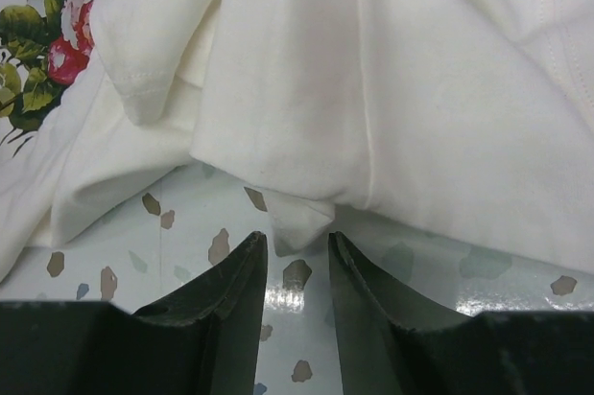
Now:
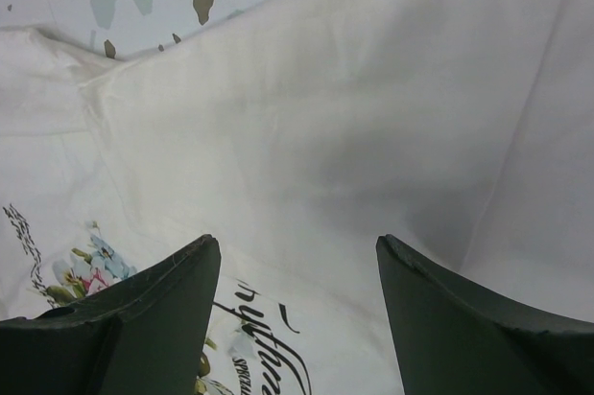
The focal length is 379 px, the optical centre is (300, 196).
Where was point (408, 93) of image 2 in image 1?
out of view
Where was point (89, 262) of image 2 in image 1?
out of view
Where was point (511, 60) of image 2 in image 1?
out of view
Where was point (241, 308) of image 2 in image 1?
out of view
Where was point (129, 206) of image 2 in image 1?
out of view
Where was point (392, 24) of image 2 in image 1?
out of view
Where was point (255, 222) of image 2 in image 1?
out of view
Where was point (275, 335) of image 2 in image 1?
out of view
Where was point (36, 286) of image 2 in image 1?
out of view
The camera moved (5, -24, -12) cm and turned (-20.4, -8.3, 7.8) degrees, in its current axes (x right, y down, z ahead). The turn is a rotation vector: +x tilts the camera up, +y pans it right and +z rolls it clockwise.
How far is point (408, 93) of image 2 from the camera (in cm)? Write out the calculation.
In image 1: out of view, so can't triangulate
Depth ≈ 14.4 cm
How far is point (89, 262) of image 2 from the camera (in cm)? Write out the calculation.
In image 1: out of view, so can't triangulate
Depth ≈ 28.8 cm
